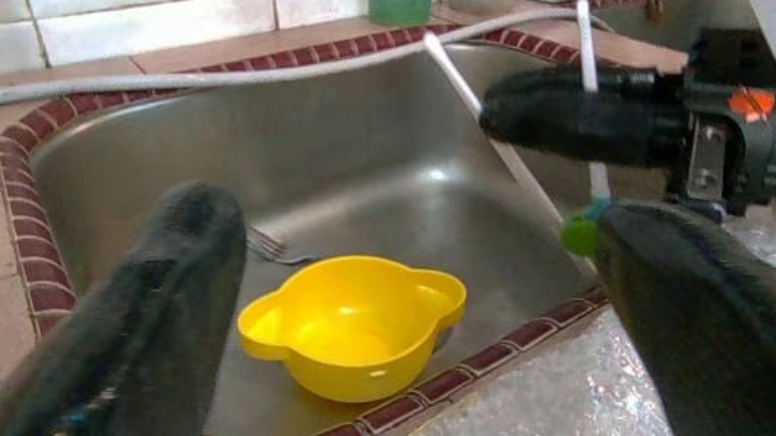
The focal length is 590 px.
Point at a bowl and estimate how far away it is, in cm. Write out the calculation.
Pixel: (353, 324)
Opposite edges: (253, 303), (432, 347)
Span in pixels = √((432 - 253)² + (347 - 303)²) = 184 px
True span ≈ 11.3 cm
Distance from the camera = focal length · true span / span in pixels = 590 · 11.3 / 184 = 36.2 cm
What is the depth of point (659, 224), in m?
0.091
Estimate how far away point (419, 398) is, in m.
0.185
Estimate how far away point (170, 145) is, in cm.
42.7
